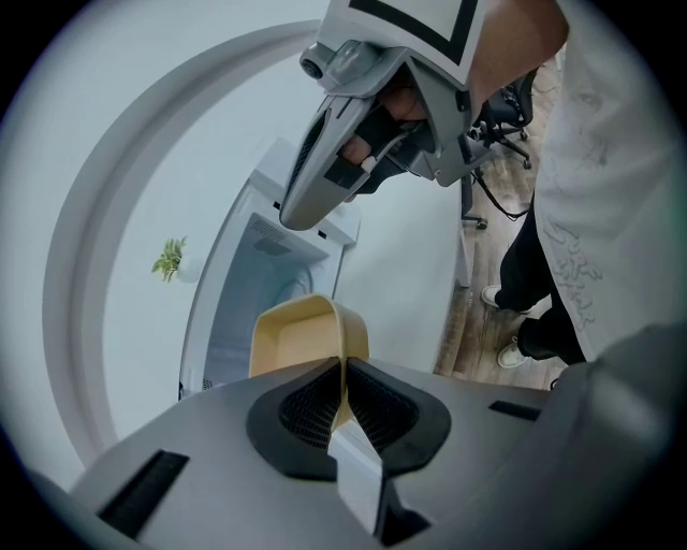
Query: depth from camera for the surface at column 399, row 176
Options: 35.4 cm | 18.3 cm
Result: 35.4 cm
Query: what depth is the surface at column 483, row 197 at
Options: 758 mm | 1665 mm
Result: 758 mm
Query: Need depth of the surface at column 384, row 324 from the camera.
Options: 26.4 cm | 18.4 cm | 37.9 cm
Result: 26.4 cm
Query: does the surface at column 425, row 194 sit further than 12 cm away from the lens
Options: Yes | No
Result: Yes
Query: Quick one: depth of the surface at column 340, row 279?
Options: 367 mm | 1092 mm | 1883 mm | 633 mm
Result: 367 mm
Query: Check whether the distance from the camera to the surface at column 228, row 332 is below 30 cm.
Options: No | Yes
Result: No
